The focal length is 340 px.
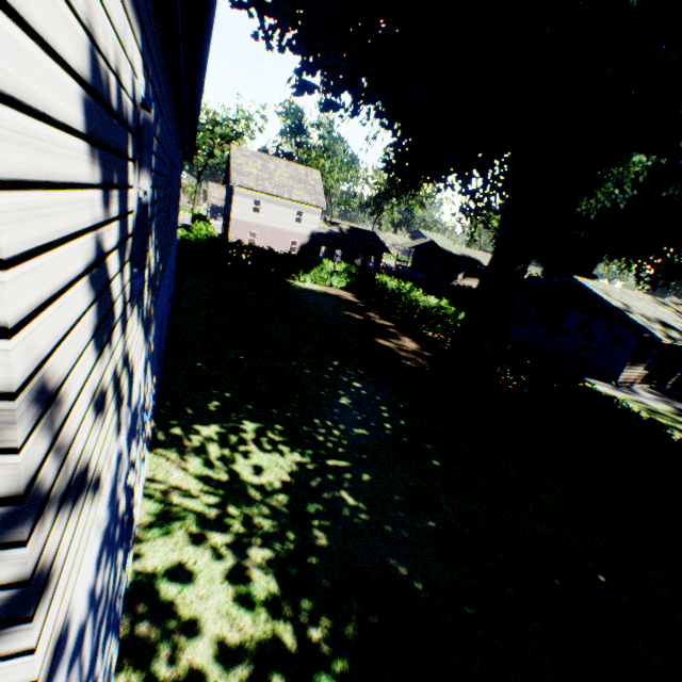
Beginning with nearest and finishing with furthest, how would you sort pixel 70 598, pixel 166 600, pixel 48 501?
1. pixel 48 501
2. pixel 70 598
3. pixel 166 600

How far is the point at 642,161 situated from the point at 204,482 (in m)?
24.2

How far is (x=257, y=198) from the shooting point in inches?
1508

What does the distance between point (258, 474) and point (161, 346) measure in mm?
4445

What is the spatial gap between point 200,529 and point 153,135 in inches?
234

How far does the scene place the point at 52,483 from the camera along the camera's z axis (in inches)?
47.3

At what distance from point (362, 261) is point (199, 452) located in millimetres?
41109

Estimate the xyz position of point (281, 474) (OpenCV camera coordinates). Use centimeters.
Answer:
(-132, 299, 763)

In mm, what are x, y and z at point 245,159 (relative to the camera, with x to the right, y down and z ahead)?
(-11039, -21029, 39469)

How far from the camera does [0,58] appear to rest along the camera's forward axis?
68cm

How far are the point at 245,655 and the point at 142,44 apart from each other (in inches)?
254

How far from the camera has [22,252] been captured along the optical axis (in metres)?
0.84

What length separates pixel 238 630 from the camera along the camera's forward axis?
4.68 meters

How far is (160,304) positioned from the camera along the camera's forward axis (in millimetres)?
6988

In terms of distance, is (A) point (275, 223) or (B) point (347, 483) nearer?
(B) point (347, 483)

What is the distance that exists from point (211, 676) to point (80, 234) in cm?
538

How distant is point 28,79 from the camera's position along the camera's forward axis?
792 mm

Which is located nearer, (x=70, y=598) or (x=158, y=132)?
(x=70, y=598)

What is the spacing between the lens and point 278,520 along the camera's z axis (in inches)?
255

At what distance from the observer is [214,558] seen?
552 centimetres

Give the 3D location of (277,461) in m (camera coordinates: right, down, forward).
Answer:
(-1.49, 2.83, 7.99)

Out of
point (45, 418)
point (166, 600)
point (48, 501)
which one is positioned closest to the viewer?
point (45, 418)

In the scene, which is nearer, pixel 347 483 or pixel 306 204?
pixel 347 483
